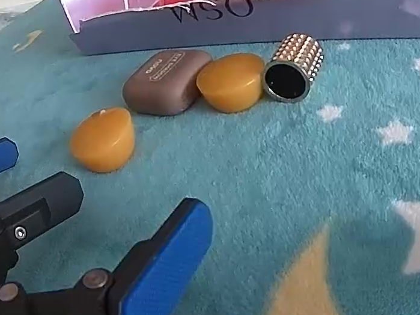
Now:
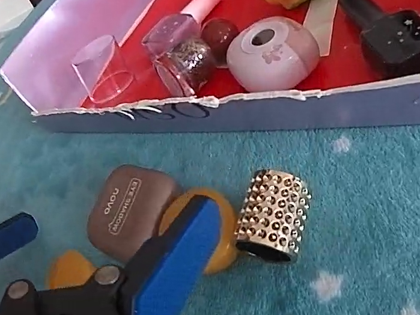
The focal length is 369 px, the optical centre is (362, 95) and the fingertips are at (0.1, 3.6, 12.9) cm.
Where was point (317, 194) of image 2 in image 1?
[324, 68]
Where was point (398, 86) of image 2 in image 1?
out of view
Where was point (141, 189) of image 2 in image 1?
[183, 58]
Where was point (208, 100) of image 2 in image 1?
out of view
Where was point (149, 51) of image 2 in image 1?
out of view
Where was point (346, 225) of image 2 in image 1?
[346, 82]
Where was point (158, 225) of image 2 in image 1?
[195, 78]
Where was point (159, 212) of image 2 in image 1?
[196, 71]
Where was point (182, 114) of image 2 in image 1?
[230, 11]
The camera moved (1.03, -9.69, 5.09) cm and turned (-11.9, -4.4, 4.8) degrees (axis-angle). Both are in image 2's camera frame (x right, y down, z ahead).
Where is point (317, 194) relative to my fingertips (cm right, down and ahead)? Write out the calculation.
In image 1: (324, 68)
Lens distortion: small
With the camera's turn undone = (324, 68) rotated by (11.9, 4.4, -4.8) degrees = (346, -9)
Shift in y = -9 − 194 = -203 px
Pixels from centre = -9 − 95 = -104 px
Depth = (focal length × move down − pixels from centre × move ahead) / shift = (369 × (-9.69) − (-104) × 5.09) / (-203) = (-3575.61 − (-529.36)) / (-203) = -3046.25 / (-203) = 15.0 cm
Right of the camera = (x − centre x) × depth / focal length = (317 − 362) × 15.0 / 369 = -1.8 cm
Down from the camera = (y − centre y) × depth / focal length = (194 − 95) × 15.0 / 369 = 4.0 cm
Offset = (right, down, depth) − fingertips = (-1.8, 4.0, 15.0) − (0.1, 3.6, 12.9) = (-1.9, 0.4, 2.1) cm
Would the fingertips close on that exact spot? no
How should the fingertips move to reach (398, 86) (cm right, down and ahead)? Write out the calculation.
In image 1: out of view, so can't triangulate
Estimated depth ≈ 12.8 cm
Right of the camera = (x − centre x) × depth / focal length = (398 − 362) × 12.8 / 369 = 1.2 cm
Down from the camera = (y − centre y) × depth / focal length = (86 − 95) × 12.8 / 369 = -0.3 cm
Offset = (right, down, depth) − fingertips = (1.2, -0.3, 12.8) − (0.1, 3.6, 12.9) = (1.1, -3.9, -0.1) cm
Would the fingertips close on that exact spot? no
